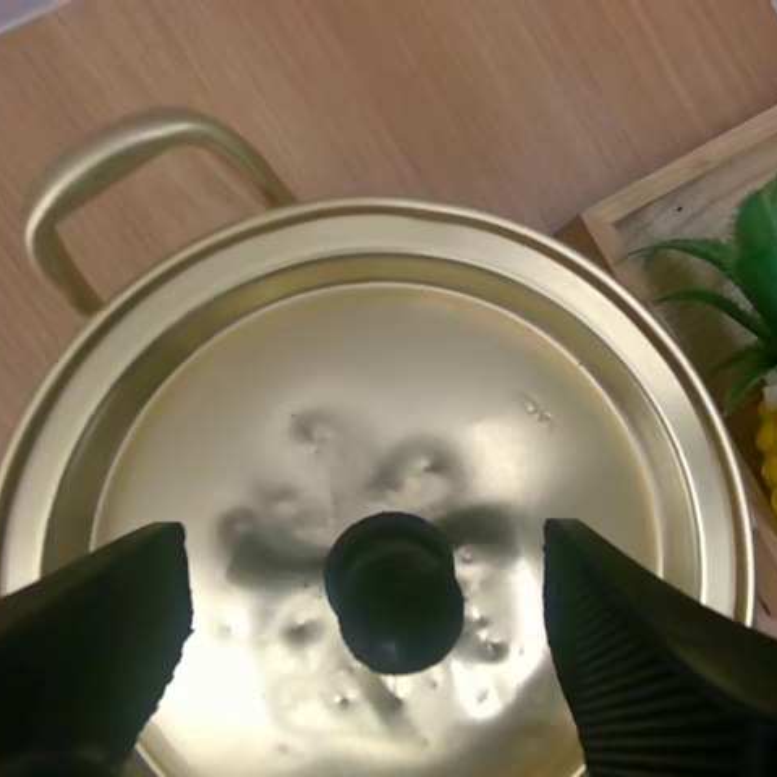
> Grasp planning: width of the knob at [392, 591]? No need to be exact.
1 inch.
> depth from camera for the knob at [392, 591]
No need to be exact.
4 inches.
